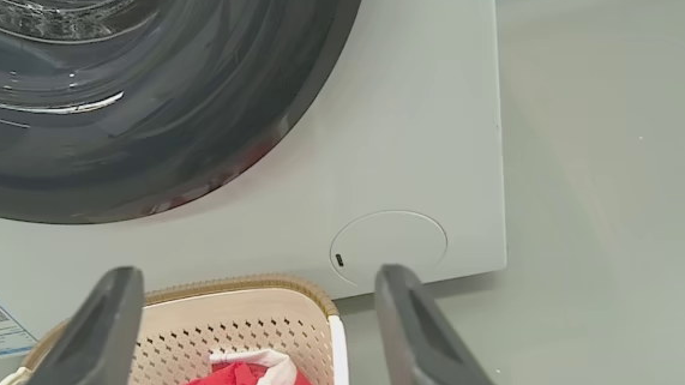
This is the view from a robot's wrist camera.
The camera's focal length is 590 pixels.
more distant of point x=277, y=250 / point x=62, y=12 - Point x=277, y=250.
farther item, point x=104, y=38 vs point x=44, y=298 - Point x=44, y=298.
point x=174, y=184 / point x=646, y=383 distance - 42.1 cm.
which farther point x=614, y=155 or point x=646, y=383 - Point x=614, y=155.
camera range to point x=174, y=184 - 47.2 cm.
